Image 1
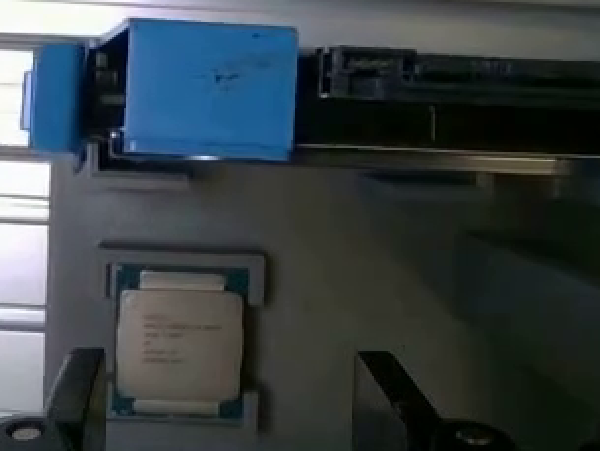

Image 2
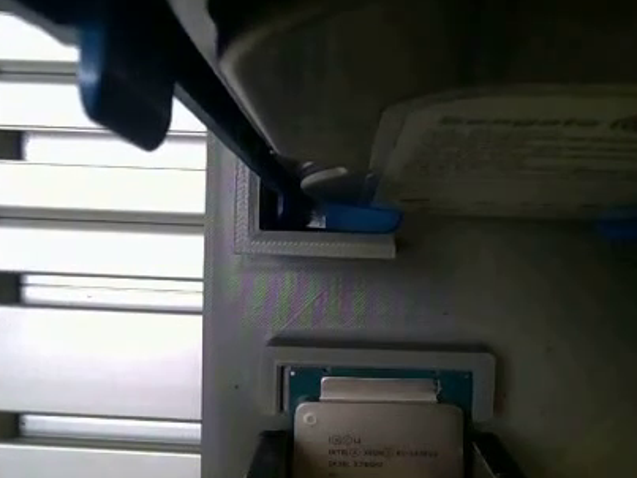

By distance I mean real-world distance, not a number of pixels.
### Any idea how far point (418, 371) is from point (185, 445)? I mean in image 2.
approx. 7.0 cm

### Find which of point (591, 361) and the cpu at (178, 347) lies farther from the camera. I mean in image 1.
the cpu at (178, 347)

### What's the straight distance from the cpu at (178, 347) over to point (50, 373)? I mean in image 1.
approx. 4.9 cm

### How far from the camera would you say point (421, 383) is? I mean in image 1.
approx. 29.0 cm

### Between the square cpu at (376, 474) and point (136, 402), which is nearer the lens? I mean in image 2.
the square cpu at (376, 474)

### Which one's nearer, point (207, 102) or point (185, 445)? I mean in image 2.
point (207, 102)

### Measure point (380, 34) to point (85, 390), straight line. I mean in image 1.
approx. 19.2 cm

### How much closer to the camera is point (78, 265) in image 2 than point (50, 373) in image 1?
9.4 cm

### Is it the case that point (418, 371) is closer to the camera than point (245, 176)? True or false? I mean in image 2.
false

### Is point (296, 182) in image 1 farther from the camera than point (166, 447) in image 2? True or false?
true

